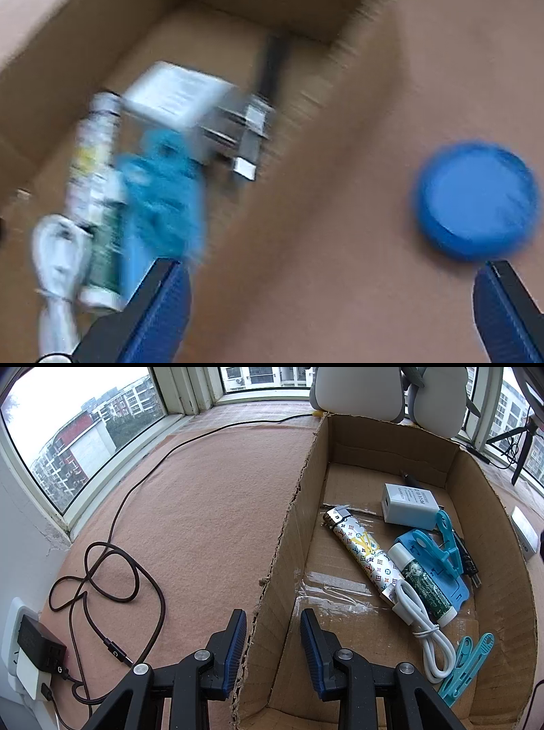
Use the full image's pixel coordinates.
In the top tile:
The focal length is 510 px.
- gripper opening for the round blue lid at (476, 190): 0.050 meters
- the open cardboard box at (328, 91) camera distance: 0.170 meters
